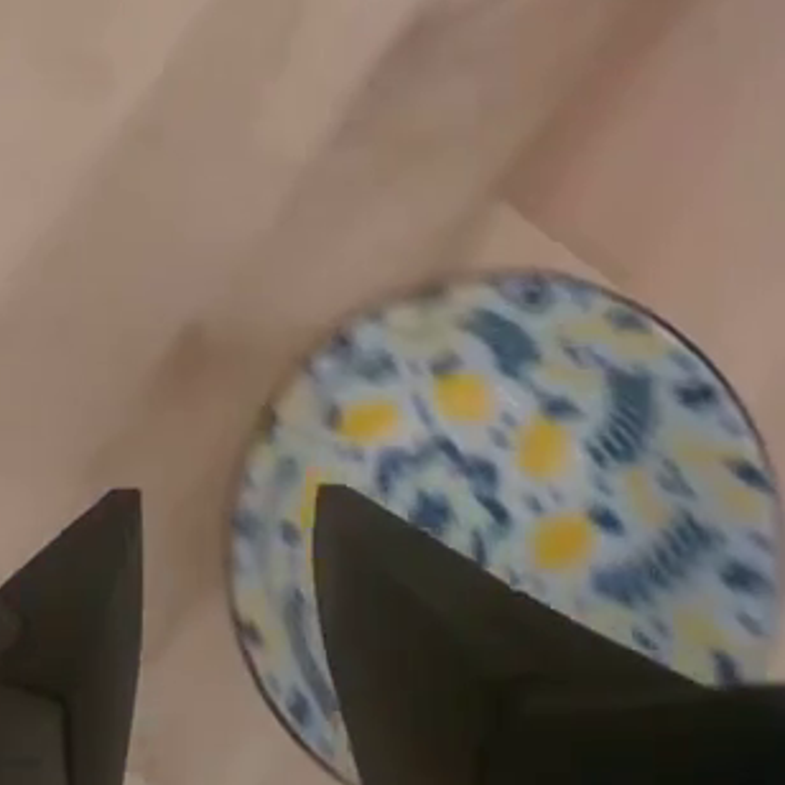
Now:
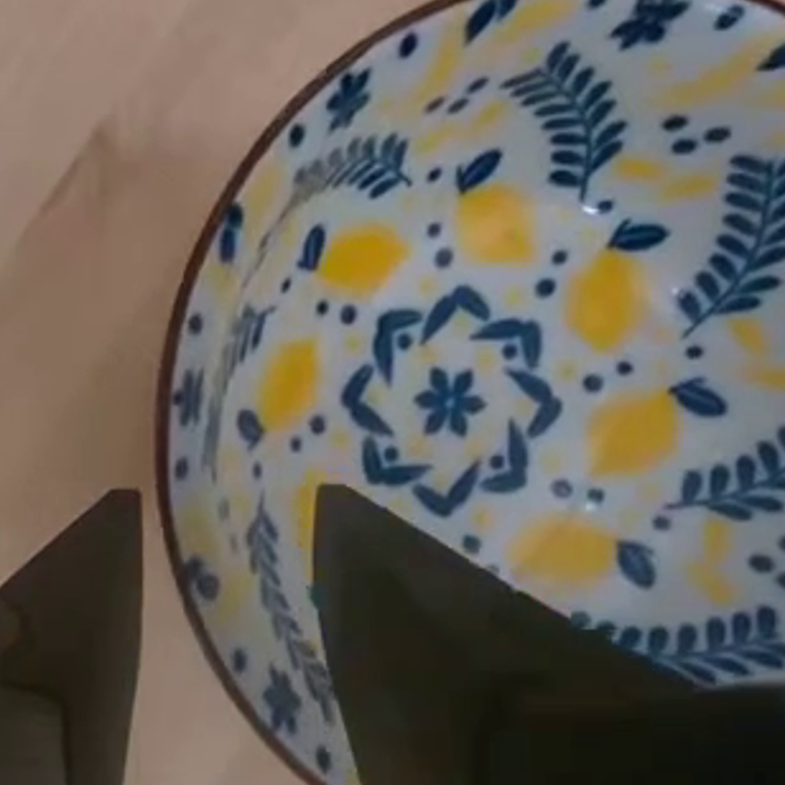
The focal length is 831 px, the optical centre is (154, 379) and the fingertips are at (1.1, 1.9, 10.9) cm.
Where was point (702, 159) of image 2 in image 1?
[591, 370]
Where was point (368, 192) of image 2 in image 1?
[371, 381]
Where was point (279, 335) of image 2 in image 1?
[308, 472]
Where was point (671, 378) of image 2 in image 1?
[588, 506]
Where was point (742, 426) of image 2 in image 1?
[632, 543]
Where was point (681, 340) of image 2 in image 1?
[594, 480]
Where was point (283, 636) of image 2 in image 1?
[302, 667]
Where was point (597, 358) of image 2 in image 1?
[538, 489]
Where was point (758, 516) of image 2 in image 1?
[640, 607]
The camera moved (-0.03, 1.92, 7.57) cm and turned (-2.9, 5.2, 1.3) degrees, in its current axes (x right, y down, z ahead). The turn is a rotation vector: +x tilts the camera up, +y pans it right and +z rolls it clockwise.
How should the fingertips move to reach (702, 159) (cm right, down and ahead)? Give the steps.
Match in image 1: (591, 370)
Lens distortion: small
With the camera's turn undone = (591, 370) rotated by (2.9, -5.2, -1.3) degrees = (499, 320)
Shift in x = 499 - 702 = -203 px
Pixels from centre = 499 - 154 = 345 px
Depth = (focal length * move right - pixels from centre * move ahead) / shift = (831 * (-0.03) - 345 * 7.57) / (-203) = (-24.93 - 2611.65) / (-203) = -2636.58 / (-203) = 13.0 cm
Right of the camera = (x - centre x) * depth / focal length = (702 - 154) * 13.0 / 831 = 8.6 cm
Down from the camera = (y - centre y) * depth / focal length = (159 - 379) * 13.0 / 831 = -3.4 cm
From the fingertips = (right, down, depth) - fingertips = (8.6, -3.4, 13.0) - (1.1, 1.9, 10.9) = (7.5, -5.3, 2.1) cm
Between the fingers? no
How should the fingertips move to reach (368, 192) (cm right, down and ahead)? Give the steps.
Match in image 1: (371, 381)
Lens distortion: small
With the camera's turn undone = (371, 381) rotated by (2.9, -5.2, -1.3) degrees = (292, 335)
Shift in y = 335 - 192 = 143 px
Pixels from centre = 335 - 379 = -44 px
Depth = (focal length * move down - pixels from centre * move ahead) / shift = (831 * 1.92 - (-44) * 7.57) / 143 = (1595.52 - (-333.08)) / 143 = 1928.6 / 143 = 13.5 cm
Right of the camera = (x - centre x) * depth / focal length = (368 - 154) * 13.5 / 831 = 3.5 cm
Down from the camera = (y - centre y) * depth / focal length = (192 - 379) * 13.5 / 831 = -3.0 cm
From the fingertips = (right, down, depth) - fingertips = (3.5, -3.0, 13.5) - (1.1, 1.9, 10.9) = (2.4, -4.9, 2.6) cm
Between the fingers? no
